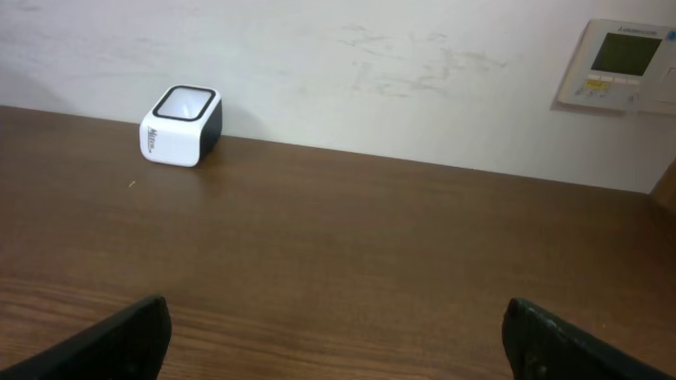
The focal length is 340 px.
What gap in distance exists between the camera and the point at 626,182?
0.636m

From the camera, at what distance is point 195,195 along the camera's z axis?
0.448m

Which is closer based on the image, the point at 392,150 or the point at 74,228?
the point at 74,228

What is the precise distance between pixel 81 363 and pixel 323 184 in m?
0.456

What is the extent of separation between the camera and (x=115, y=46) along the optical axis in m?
0.569

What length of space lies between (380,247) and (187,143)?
31.0cm

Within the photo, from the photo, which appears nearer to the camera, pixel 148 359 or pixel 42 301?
pixel 148 359

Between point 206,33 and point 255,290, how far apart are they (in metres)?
0.436

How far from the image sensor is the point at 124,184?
449 millimetres

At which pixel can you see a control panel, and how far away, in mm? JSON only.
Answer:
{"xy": [623, 64], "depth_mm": 534}

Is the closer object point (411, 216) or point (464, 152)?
point (411, 216)

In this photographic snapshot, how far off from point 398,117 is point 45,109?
2.138 feet

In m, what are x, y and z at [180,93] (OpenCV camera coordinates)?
(-0.244, -0.150, 0.538)

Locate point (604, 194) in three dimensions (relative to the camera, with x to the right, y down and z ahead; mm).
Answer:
(491, 11, 618)

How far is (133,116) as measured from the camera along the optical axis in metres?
0.628

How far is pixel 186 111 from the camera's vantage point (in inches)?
20.14

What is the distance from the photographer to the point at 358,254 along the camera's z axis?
1.261 ft

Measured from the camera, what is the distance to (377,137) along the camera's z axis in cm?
62.1
